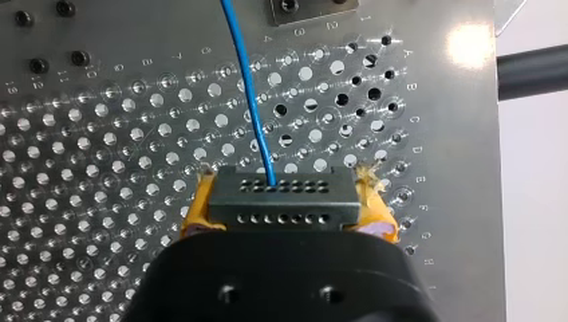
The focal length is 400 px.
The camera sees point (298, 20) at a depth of 25 cm.
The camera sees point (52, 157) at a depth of 29 cm.
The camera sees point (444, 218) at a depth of 29 cm.
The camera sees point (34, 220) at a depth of 31 cm.
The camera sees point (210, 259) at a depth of 8 cm.
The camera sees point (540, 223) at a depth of 32 cm.
